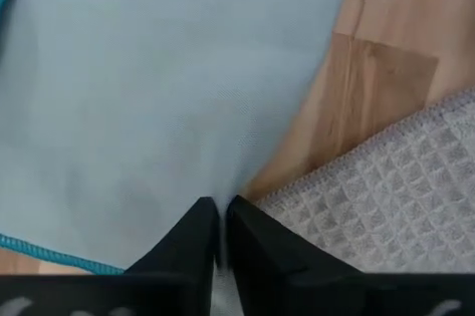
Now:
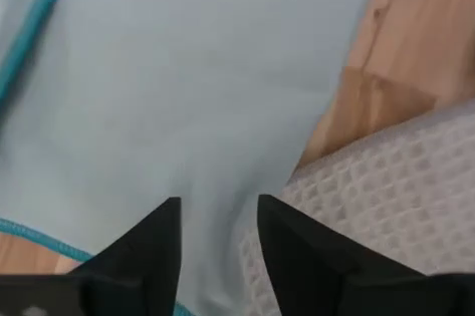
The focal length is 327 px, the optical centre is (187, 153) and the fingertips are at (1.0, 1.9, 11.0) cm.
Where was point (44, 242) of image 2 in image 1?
[25, 249]
